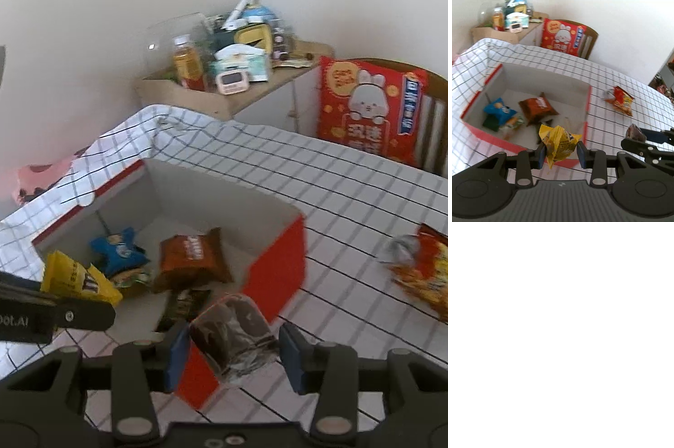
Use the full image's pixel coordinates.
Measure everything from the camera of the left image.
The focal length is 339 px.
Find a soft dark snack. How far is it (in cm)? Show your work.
Position in the image: (236, 338)
Opposite edges: (206, 356), (264, 317)
Span in pixels = sqrt((264 - 206)^2 + (356 - 317)^2) = 70 px
Real span ≈ 2.9 cm
Depth = focal length * real span / span in pixels = 339 * 2.9 / 70 = 14.0 cm
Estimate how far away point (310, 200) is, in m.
0.515
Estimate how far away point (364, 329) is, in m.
0.348
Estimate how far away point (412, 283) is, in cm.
32.5
